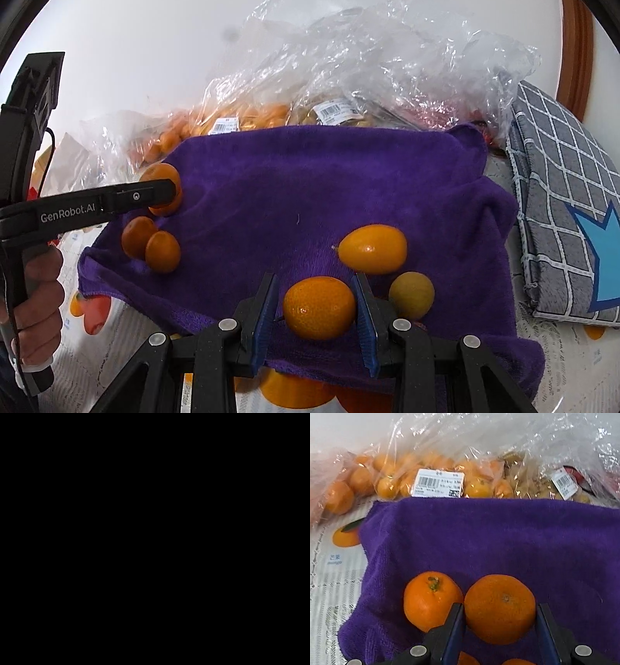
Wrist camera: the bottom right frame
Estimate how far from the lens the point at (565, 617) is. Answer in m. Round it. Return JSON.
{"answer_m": 0.16}

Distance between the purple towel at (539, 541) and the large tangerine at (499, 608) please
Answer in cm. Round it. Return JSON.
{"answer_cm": 14}

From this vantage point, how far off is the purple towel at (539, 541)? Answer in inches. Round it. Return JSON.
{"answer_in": 9}

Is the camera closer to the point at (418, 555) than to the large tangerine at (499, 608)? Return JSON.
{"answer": false}

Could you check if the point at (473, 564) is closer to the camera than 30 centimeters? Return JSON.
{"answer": true}

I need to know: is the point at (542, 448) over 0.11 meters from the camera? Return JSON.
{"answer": true}

